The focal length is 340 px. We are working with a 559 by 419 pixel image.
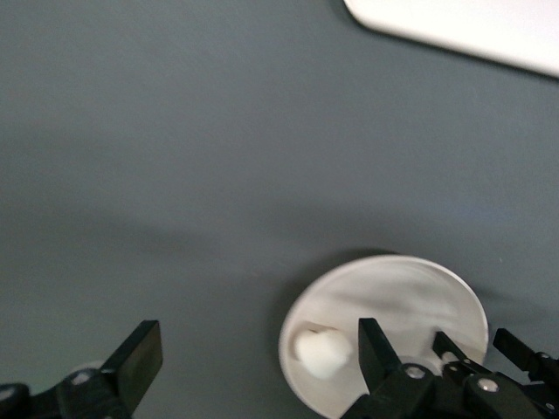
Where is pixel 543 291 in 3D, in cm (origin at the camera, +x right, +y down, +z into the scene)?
(26.0, 7.7, 33.3)

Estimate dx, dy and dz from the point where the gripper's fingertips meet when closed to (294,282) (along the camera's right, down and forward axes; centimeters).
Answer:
(2.3, 0.6, 17.0)

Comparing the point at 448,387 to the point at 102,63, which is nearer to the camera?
the point at 448,387

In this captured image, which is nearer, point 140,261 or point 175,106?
point 175,106

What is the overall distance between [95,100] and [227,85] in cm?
11.4

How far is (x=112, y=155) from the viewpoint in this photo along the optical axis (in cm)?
29.9

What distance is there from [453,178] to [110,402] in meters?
0.302

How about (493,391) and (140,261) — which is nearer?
(493,391)

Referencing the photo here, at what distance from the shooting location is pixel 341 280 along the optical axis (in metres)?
0.325

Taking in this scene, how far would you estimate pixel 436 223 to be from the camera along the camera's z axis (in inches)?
12.34

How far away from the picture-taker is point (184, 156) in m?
0.299

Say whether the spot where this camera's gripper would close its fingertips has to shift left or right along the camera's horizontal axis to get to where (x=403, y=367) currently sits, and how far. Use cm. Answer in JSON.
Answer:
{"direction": "right", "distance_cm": 5.0}

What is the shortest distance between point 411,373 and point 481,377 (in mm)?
20

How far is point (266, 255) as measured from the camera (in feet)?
1.069

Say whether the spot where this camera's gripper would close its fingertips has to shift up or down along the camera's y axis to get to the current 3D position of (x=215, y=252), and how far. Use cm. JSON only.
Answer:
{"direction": "up", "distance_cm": 2.4}

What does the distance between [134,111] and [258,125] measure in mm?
106

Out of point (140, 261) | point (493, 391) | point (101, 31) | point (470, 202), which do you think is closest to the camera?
point (493, 391)

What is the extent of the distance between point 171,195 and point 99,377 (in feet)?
0.709

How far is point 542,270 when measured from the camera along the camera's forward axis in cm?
32.7

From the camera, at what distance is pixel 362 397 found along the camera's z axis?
0.089 metres

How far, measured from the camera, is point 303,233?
31.8cm

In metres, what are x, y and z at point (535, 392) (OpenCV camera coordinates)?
(0.193, 0.137, 0.257)

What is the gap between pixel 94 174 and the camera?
0.998 ft

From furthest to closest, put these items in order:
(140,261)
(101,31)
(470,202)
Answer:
(140,261) > (470,202) > (101,31)

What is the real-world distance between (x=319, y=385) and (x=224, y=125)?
0.273 metres

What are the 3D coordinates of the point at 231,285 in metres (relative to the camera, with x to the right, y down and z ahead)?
(-0.050, 0.072, 0.336)

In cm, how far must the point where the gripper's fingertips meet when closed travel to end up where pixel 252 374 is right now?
23.4
